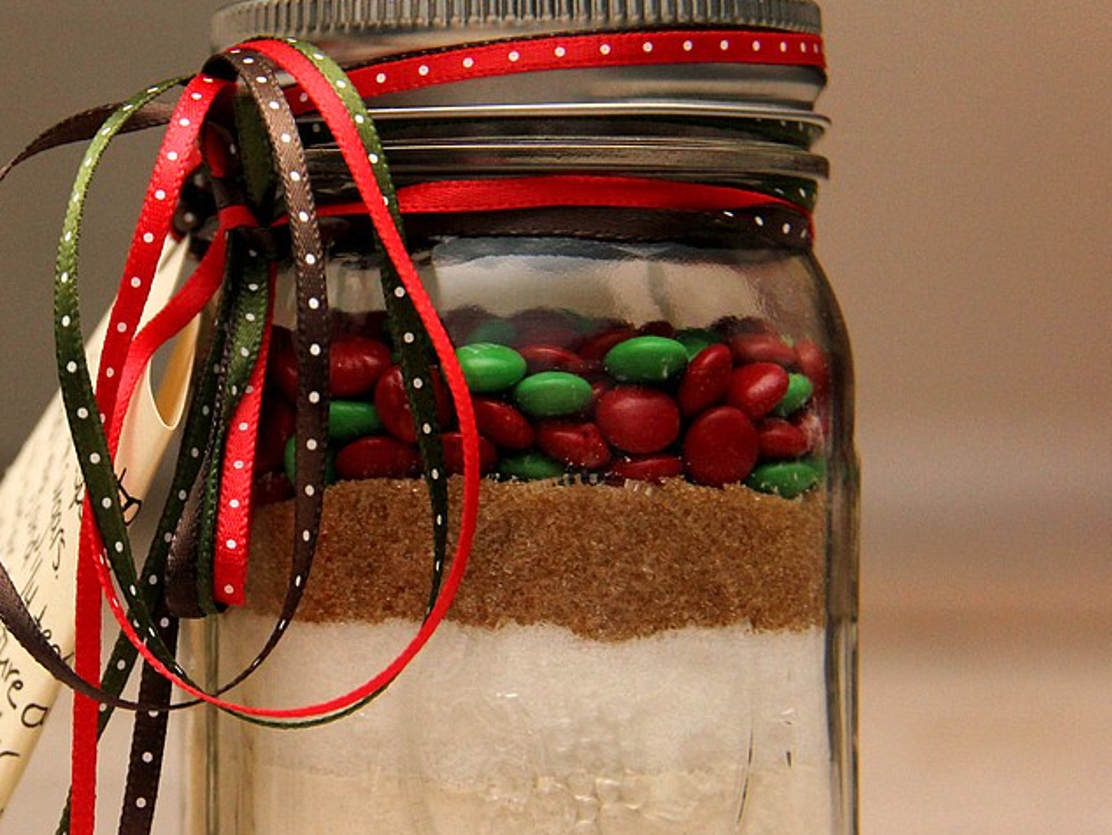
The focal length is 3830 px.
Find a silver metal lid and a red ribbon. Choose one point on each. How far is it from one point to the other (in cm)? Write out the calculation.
Silver metal lid: at (500, 11), depth ≈ 42.7 cm
Red ribbon: at (235, 471), depth ≈ 43.2 cm
Difference in the image plane ≈ 5.9 cm
Depth difference = 43.2 - 42.7 = 0.5 cm
Straight-line distance = sqrt(difference in the image plane^2 + depth difference^2) = sqrt(5.9^2 + 0.5^2) = 5.9 cm
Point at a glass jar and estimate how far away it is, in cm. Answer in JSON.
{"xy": [579, 642], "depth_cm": 42.6}
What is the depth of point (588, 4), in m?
0.428
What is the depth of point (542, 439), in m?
0.425
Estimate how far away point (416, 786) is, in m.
0.430
